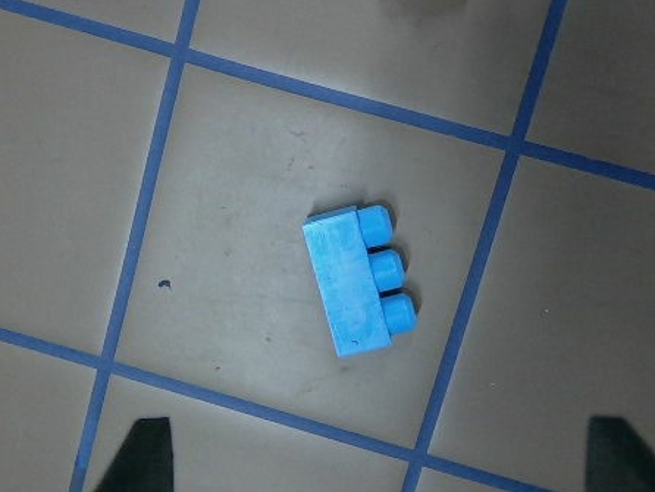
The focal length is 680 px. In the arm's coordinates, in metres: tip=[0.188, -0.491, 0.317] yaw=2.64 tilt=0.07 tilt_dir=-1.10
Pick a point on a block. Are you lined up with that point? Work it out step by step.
Block: at (354, 269)
Spot straight below the gripper: (380, 236)
Error right in the picture ≈ -0.018 m
Error up in the picture ≈ -0.022 m
Picture right, in the arm's axes = (cos(yaw), sin(yaw)) = (cos(2.64), sin(2.64)) = (-0.877, 0.481)
Picture up, in the arm's axes = (-sin(yaw), cos(yaw)) = (-0.481, -0.877)
Move = error right × picture right + error up × picture up = -0.018 × (-0.877, 0.481) + (-0.022) × (-0.481, -0.877) = (0.026, 0.011) m
Goal = tip + move = (0.188, -0.491) + (0.026, 0.011) = (0.214, -0.480) m
Length of the move = √(0.026² + 0.011²) = 0.028 m
Lined up (within 0.02 m)? 0.028 ≥ 0.02, so no
